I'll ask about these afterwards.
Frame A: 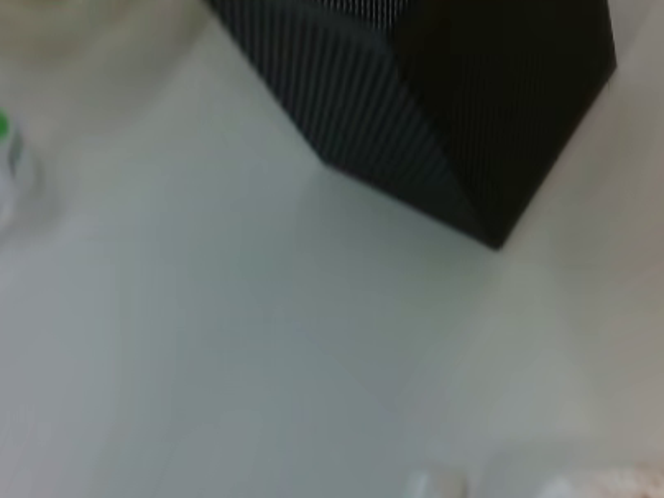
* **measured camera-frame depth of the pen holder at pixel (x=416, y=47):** 8.4 inches.
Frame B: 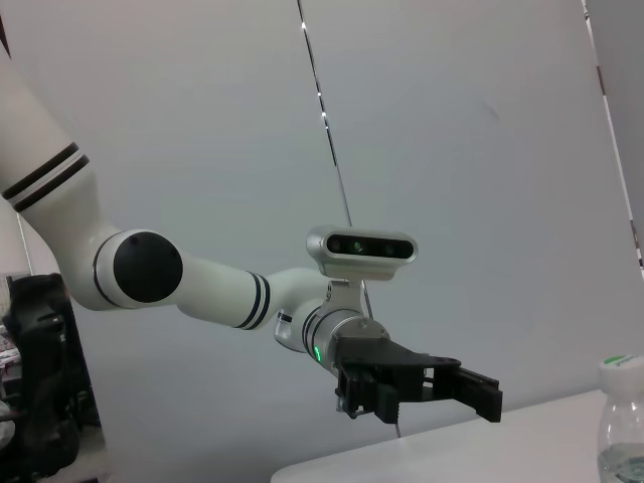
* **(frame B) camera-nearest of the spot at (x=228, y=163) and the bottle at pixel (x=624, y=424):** The bottle at pixel (x=624, y=424).
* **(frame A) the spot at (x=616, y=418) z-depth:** 10.3 inches.
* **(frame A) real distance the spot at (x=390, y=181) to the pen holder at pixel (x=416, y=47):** 3.2 inches.
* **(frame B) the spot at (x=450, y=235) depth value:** 34.9 inches.
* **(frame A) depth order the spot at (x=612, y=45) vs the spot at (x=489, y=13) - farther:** The spot at (x=612, y=45).
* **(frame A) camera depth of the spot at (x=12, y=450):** 12.9 inches.
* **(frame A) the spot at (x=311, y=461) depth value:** 11.4 inches.
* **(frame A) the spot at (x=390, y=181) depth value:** 11.5 inches.
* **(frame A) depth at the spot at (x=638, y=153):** 11.5 inches.
